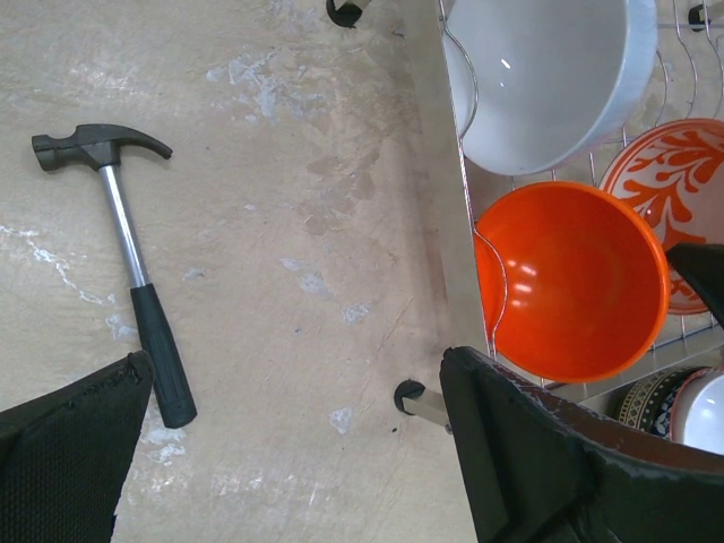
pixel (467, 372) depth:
13 centimeters
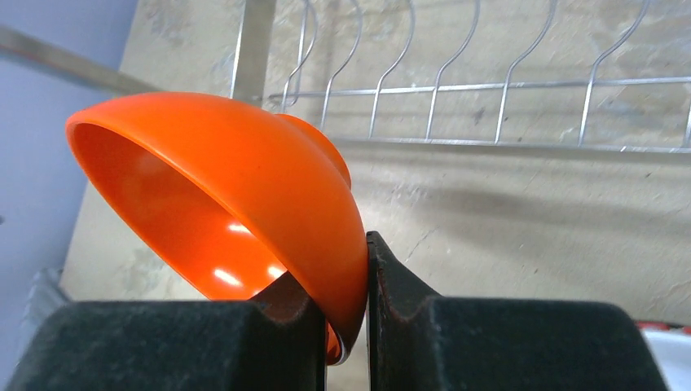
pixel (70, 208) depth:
52 centimeters
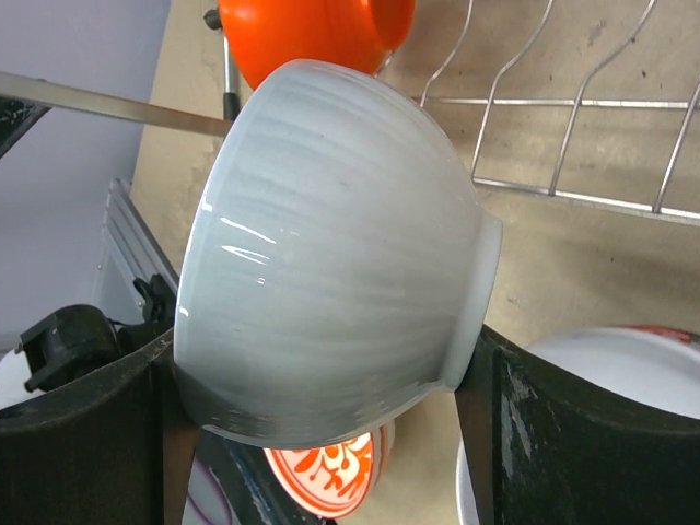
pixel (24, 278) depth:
68 centimeters
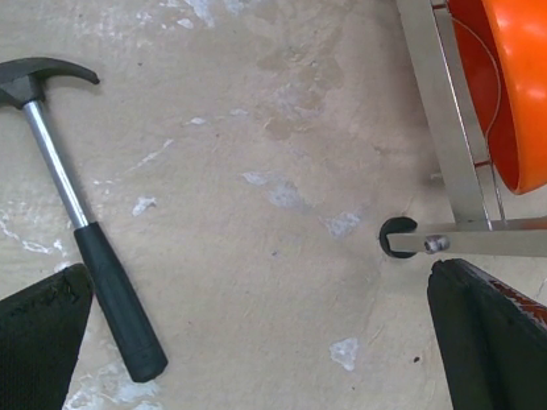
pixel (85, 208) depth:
28 centimeters
